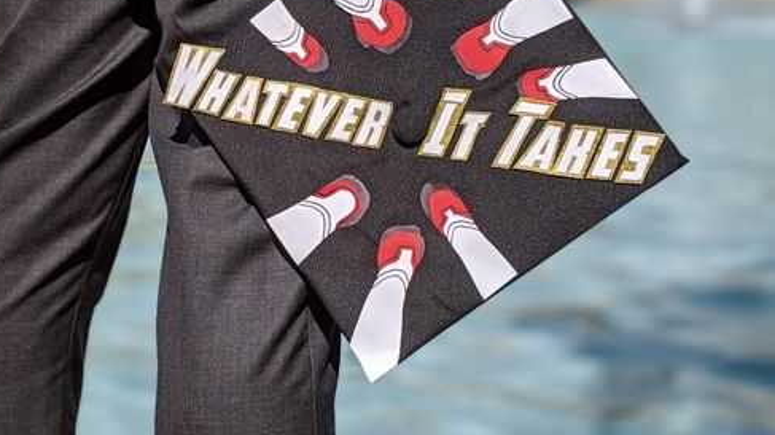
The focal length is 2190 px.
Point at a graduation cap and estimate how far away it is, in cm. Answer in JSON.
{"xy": [422, 120], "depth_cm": 138.8}
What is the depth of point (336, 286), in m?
1.37
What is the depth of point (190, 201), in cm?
139.8
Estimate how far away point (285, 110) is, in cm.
138.9
